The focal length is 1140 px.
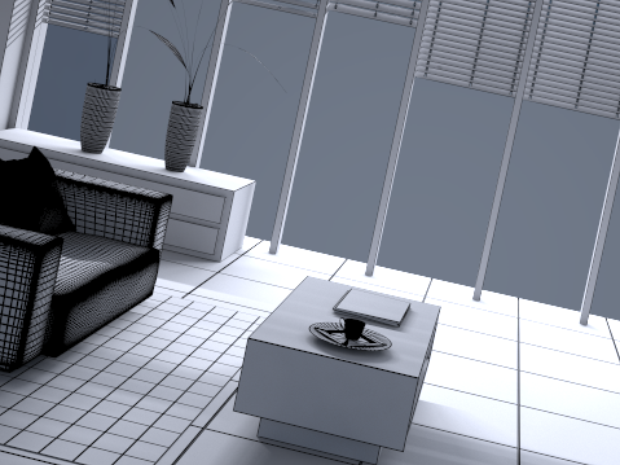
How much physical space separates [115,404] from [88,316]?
53 centimetres

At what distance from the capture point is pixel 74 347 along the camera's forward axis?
510cm

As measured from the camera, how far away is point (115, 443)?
4.19 metres

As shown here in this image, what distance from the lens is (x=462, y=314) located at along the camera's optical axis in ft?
23.2

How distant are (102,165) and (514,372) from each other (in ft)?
9.43

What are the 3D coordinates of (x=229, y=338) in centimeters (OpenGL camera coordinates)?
(-38, -50, -565)

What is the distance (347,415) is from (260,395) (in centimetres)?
33

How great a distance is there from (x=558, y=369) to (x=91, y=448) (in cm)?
297

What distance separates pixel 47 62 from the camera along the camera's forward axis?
723 inches

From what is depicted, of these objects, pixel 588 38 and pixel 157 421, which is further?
pixel 588 38

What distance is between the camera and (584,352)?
21.9 ft

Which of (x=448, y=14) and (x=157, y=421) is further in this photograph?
(x=448, y=14)

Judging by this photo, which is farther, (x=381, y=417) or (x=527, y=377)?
(x=527, y=377)

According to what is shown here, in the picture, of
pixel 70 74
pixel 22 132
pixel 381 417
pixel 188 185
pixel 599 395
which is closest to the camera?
pixel 381 417

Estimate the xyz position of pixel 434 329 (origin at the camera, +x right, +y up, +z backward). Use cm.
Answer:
(54, -42, -500)

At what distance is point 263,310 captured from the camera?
6.28 meters

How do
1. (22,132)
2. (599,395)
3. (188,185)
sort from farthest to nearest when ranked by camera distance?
1. (22,132)
2. (188,185)
3. (599,395)

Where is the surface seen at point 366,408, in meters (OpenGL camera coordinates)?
(0.21, -0.64, -4.30)

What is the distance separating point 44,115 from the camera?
18712mm

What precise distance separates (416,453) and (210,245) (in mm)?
2843

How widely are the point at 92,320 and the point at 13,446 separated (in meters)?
1.04

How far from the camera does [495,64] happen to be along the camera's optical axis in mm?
7390

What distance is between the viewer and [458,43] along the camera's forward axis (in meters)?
7.41
